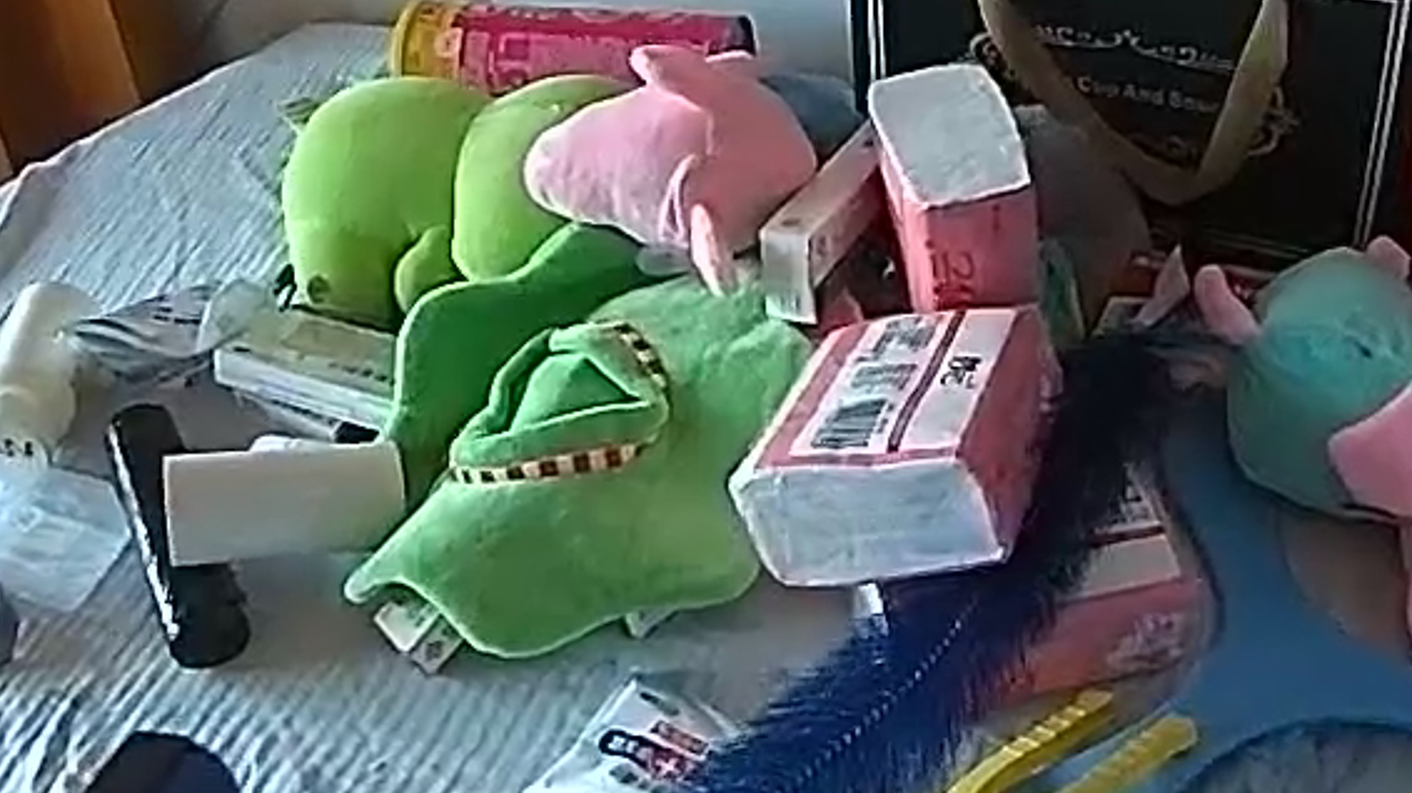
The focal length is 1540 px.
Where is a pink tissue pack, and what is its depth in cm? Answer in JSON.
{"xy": [909, 447], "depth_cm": 50.9}
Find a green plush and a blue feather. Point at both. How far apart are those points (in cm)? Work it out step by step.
Green plush: at (585, 485), depth ~ 58.9 cm
Blue feather: at (921, 659), depth ~ 50.8 cm
Difference across the image ~ 13.7 cm
Depth difference = 58.9 - 50.8 = 8.1 cm
Total distance = sqrt(difference across the image**2 + depth difference**2) = sqrt(13.7**2 + 8.1**2) = 15.9 cm
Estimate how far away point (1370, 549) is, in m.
0.613
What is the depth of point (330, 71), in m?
0.968
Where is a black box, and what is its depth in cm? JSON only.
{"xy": [1133, 36], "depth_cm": 70.5}
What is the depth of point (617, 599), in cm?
57.2
